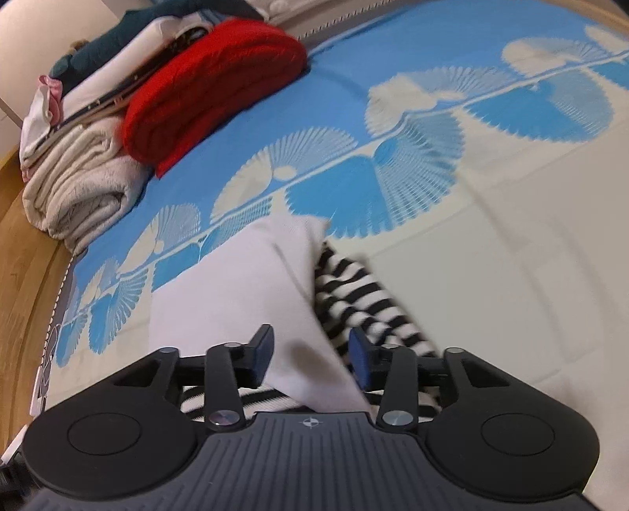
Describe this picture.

A black two-fingered gripper is over a blue and white patterned sheet with a white cloth and a black-and-white striped cloth on it, and a pile of folded fabrics sits in the corner.

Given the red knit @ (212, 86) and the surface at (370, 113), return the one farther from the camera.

The red knit @ (212, 86)

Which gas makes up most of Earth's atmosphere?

Nitrogen

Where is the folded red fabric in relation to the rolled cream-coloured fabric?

The folded red fabric is next to the rolled cream-coloured fabric, in the same pile.

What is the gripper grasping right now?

Nothing, it seems; its jaws are open

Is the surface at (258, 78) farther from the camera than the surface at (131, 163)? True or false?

False

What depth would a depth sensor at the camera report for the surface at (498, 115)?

Around 297 millimeters

